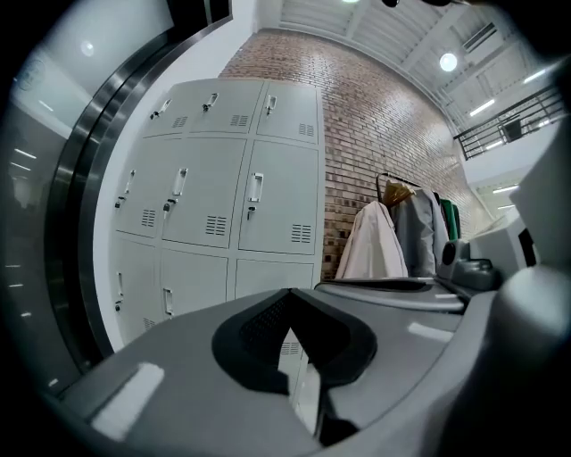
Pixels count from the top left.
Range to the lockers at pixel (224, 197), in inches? 16.8 in
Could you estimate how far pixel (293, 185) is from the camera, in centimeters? 46.9 cm
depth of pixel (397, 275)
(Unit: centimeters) 53.3 cm
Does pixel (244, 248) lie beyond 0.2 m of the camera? yes
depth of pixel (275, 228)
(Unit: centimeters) 44.4 cm
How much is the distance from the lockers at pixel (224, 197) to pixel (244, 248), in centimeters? 18.6 cm
